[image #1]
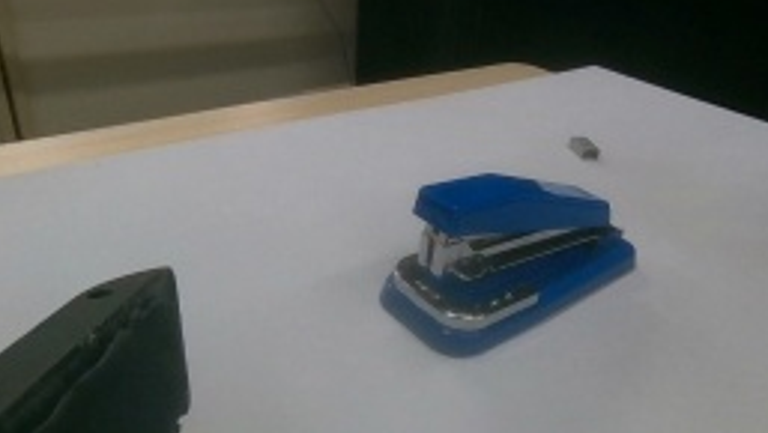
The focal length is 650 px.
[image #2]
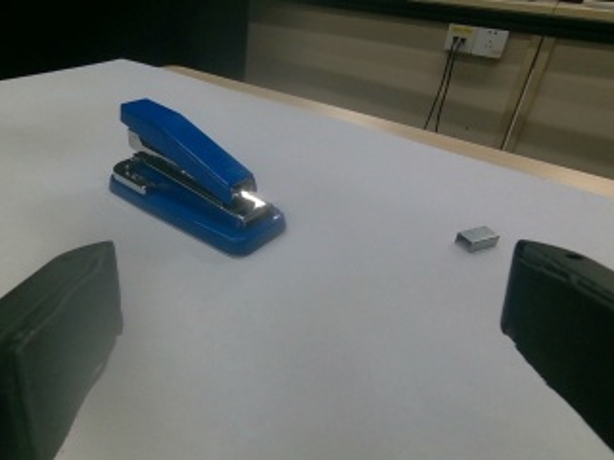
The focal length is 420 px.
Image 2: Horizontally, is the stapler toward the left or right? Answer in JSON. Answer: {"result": "left"}
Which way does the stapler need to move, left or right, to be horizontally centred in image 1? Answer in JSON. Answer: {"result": "left"}
